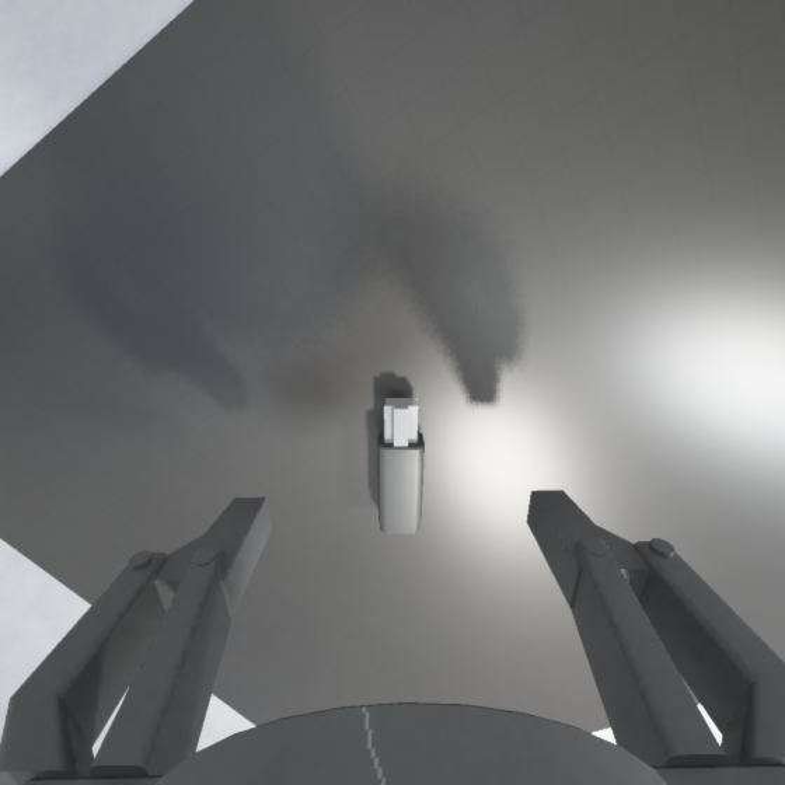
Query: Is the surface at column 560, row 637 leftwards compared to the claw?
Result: No
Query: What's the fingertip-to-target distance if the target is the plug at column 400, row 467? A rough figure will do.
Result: 2 cm
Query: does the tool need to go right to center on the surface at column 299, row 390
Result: No
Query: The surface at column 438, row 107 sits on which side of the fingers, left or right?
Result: Right
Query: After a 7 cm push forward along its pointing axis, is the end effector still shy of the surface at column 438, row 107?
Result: No
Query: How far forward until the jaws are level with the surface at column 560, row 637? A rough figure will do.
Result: 4 cm
